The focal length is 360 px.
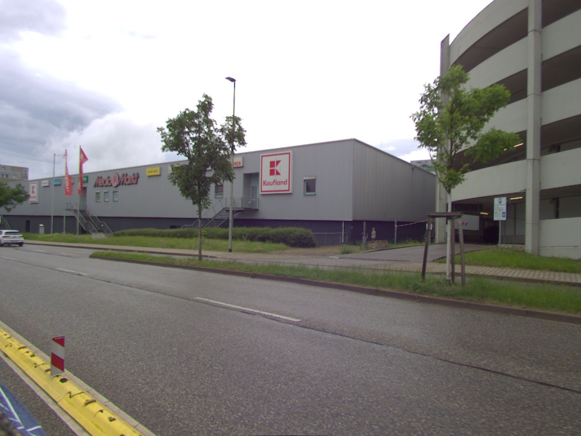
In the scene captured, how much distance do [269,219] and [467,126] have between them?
29269mm

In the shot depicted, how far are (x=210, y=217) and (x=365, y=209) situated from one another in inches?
722

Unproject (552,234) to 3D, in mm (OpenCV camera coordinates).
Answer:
(11615, 725, 16015)

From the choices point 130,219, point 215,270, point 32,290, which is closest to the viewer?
point 32,290

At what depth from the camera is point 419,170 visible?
153 feet

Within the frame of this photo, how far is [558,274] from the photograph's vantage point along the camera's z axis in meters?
12.1

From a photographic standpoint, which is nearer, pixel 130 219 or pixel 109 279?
pixel 109 279

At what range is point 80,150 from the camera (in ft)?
130

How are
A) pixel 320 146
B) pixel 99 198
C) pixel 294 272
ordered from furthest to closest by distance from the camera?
pixel 99 198 → pixel 320 146 → pixel 294 272

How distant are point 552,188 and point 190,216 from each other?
121 ft

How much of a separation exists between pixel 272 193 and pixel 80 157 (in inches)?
847

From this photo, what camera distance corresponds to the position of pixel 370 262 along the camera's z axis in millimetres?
16557

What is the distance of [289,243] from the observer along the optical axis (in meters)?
25.7

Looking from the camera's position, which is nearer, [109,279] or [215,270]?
[109,279]

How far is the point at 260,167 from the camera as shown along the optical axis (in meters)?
37.2

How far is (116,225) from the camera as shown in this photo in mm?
54360

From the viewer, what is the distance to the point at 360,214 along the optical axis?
1285 inches

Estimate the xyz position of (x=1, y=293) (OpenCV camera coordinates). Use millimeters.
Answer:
(-6530, 1649, 8236)

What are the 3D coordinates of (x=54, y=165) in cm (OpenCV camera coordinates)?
(-2867, -624, 4413)

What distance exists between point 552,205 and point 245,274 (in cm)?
1846

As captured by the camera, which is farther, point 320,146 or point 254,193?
point 254,193

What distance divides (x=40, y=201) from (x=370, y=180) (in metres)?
66.7

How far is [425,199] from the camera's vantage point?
1924 inches
